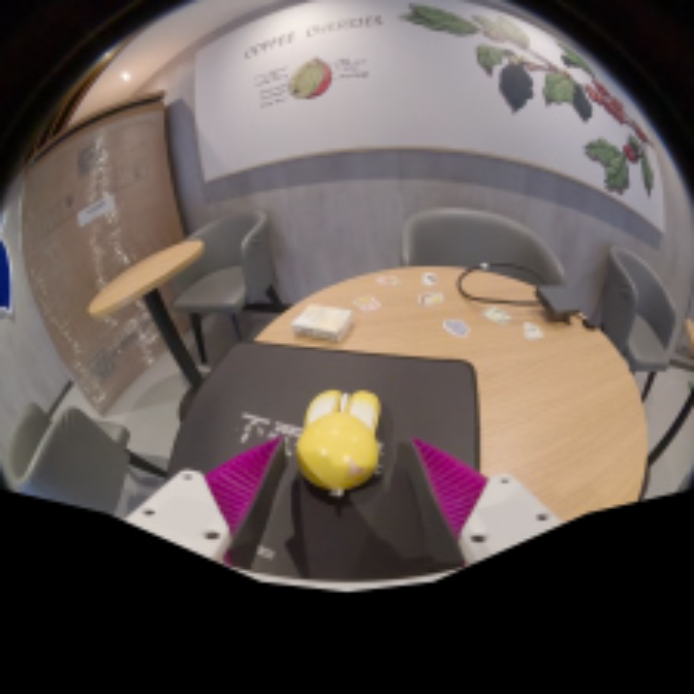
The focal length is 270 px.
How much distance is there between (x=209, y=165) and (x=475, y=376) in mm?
1790

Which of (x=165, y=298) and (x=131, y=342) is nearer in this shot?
(x=131, y=342)

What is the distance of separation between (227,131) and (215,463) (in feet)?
5.45

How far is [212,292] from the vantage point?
52.84 inches

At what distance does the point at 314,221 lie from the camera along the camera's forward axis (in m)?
1.39

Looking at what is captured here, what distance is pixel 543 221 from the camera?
0.97 metres

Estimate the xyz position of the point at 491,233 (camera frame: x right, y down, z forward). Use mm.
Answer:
(597, -466, 943)

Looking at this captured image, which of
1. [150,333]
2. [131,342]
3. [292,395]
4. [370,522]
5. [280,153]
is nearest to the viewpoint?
[370,522]

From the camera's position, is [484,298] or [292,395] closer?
[292,395]

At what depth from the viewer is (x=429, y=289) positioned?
411 millimetres

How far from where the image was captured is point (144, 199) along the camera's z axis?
1164 millimetres

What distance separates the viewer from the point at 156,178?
1173mm

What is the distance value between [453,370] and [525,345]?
11.9cm

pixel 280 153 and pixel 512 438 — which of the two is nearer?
pixel 512 438

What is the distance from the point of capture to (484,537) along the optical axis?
2.42 inches

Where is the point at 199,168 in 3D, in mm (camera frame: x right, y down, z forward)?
(-961, -1154, 1272)

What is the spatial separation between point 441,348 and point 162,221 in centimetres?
193.9

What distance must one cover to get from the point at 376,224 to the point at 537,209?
2.825ft

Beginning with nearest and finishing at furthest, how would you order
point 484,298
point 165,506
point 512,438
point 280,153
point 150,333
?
1. point 165,506
2. point 512,438
3. point 484,298
4. point 280,153
5. point 150,333

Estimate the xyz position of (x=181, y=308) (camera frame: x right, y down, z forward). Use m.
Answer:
(-0.928, -0.211, 1.300)

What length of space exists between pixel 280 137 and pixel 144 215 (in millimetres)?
1023

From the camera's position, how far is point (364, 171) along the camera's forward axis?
1.12 metres

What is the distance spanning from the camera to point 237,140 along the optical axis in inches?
42.69
